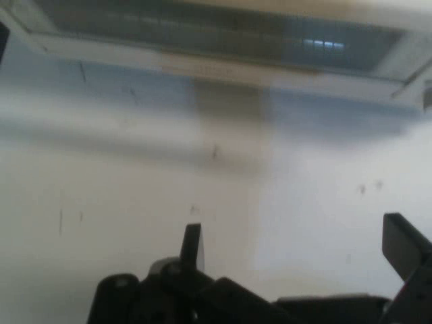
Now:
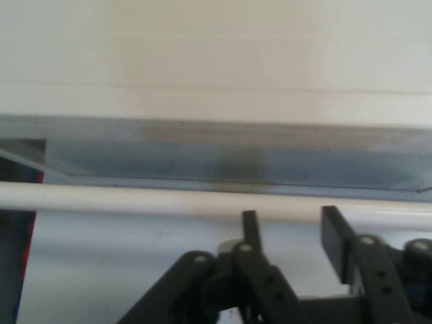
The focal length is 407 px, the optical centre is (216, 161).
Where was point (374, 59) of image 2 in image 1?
out of view
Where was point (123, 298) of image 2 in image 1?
[80, 183]
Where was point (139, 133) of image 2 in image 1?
out of view
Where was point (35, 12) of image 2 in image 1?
out of view
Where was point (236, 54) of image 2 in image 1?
out of view
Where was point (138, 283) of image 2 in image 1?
[98, 169]
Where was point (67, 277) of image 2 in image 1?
[21, 156]
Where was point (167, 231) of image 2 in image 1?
[134, 119]
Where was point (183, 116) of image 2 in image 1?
out of view
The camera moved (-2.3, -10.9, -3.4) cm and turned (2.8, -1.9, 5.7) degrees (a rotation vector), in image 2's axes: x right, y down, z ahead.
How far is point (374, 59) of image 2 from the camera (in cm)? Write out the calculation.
Match in image 1: out of view, so can't triangulate
Depth ≈ 23.7 cm
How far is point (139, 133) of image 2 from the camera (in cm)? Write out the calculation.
Match in image 1: out of view, so can't triangulate
Depth ≈ 26.2 cm
